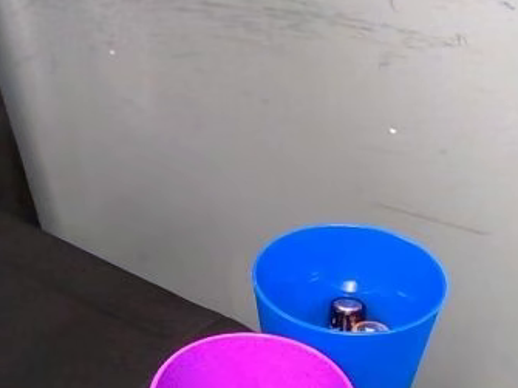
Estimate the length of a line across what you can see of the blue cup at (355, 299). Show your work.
Real size ≈ 6.4 cm
Endpoints: (280, 237), (421, 354)
Size in the image = √((421 − 280)² + (354 − 237)²) = 183 px
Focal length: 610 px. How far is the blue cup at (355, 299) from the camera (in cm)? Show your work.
Depth = focal length × real size ÷ size in the image = 610 × 6.4 ÷ 183 = 21.3 cm
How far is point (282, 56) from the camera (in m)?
0.666
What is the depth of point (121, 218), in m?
0.996
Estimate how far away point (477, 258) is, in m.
0.630
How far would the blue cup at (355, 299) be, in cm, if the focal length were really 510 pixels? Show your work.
Depth = focal length × real size ÷ size in the image = 510 × 6.4 ÷ 183 = 17.8 cm
